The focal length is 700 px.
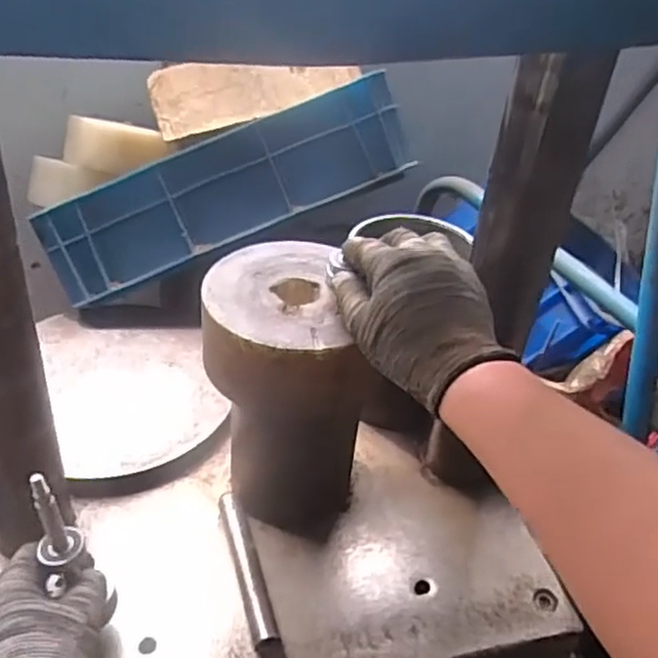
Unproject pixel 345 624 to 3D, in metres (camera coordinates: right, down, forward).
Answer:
(0.013, 0.234, 0.563)

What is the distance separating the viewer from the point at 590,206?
1.337m

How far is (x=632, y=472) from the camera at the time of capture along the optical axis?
0.345 meters

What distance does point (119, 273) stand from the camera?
78.1cm

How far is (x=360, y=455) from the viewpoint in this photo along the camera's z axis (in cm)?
70.6

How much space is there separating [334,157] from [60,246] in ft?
1.057

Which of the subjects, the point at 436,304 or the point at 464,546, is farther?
the point at 464,546

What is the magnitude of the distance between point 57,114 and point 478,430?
0.786m

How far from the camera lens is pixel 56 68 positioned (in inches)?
36.12

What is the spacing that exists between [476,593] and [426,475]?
0.123m

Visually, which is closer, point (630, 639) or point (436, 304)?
point (630, 639)

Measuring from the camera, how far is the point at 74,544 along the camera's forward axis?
0.482 m

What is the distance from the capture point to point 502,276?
0.544 m

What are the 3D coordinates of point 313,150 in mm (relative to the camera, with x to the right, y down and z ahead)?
(-17, -201, 785)

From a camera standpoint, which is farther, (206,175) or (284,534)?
(206,175)

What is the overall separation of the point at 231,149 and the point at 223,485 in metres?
0.367

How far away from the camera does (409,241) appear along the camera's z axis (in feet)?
1.649

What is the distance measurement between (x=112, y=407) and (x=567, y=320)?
554 mm

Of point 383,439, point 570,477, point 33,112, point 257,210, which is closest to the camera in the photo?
point 570,477

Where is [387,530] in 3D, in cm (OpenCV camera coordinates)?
(5.2, 18.1, 63.6)

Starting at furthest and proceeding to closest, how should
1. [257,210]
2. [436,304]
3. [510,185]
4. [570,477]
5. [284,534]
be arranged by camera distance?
[257,210], [284,534], [510,185], [436,304], [570,477]

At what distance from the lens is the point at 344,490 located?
653mm

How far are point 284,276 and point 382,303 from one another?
0.121 meters
